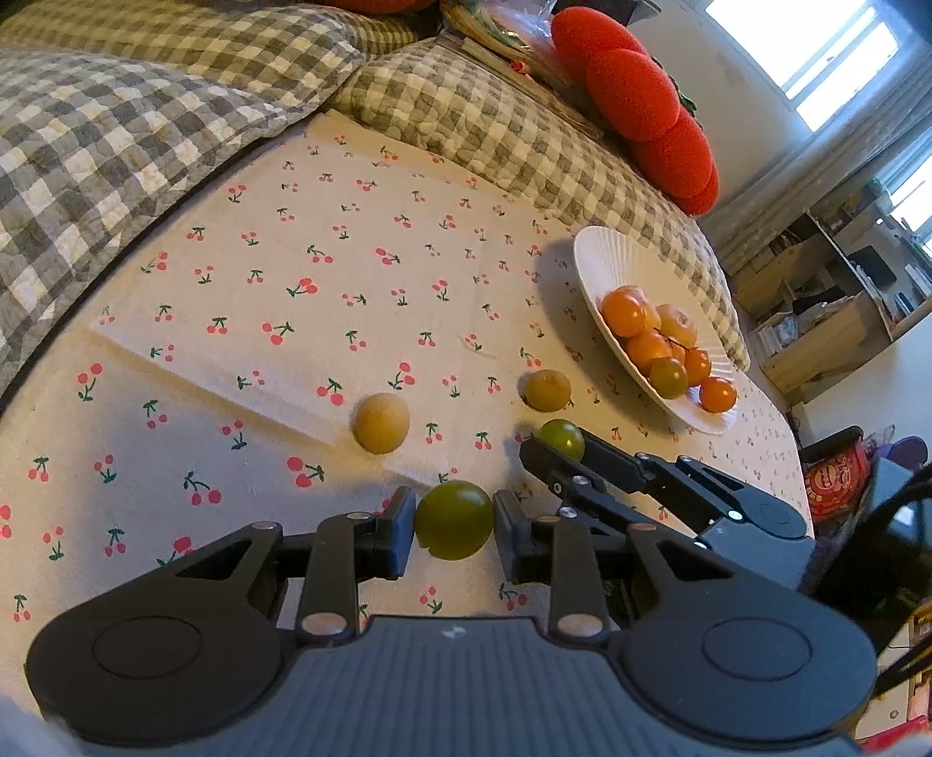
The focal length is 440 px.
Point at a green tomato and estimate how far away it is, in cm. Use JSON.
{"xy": [454, 519], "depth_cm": 14.4}
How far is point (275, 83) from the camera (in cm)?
25.4
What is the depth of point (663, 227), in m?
0.431
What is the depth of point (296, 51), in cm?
25.7
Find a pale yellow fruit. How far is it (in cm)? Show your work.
Location: (383, 418)
Endpoints: (381, 393), (381, 453)
Span in the image = 453 - 393 = 60 px
Real span ≈ 2.8 cm
Distance from the camera = focal length * real span / span in the image = 440 * 2.8 / 60 = 20.5 cm
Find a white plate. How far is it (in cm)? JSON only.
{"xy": [610, 258], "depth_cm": 36.7}
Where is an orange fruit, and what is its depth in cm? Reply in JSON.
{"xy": [622, 314], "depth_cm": 29.9}
